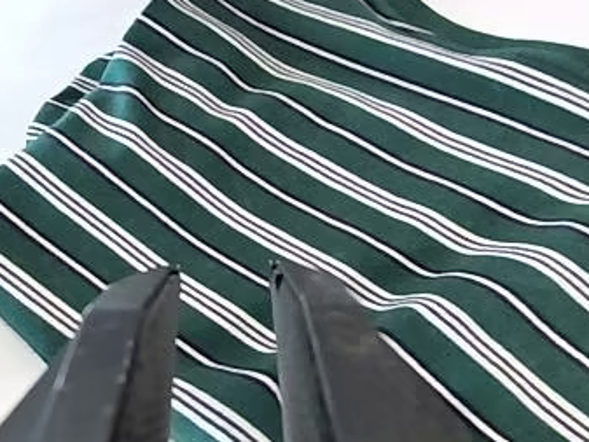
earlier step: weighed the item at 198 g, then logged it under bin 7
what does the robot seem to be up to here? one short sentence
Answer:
it seems to be handling a piece of fabric, maybe to fold it or flatten it out.
What's farther from the viewpoint: point (16,74) or point (561,427)?
Answer:
Point (16,74)
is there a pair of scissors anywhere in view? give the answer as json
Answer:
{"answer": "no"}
From the camera's point of view, is the striped cloth near (474,159) more than 42 centimeters away? Answer yes or no.
Answer:
No
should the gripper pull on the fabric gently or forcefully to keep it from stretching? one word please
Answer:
gently
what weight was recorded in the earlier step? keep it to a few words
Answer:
198 g
